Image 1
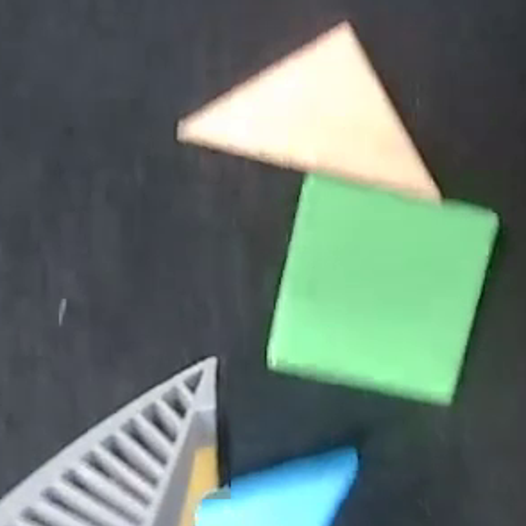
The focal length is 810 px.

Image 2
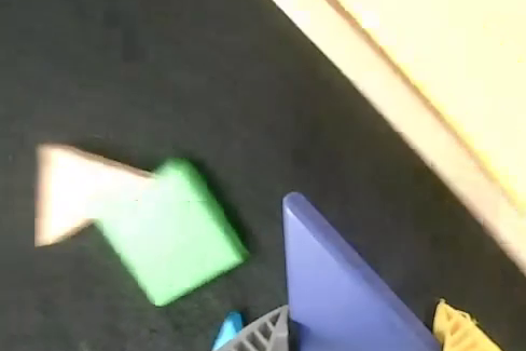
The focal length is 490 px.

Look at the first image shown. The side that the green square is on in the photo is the right.
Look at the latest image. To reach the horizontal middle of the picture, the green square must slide right.
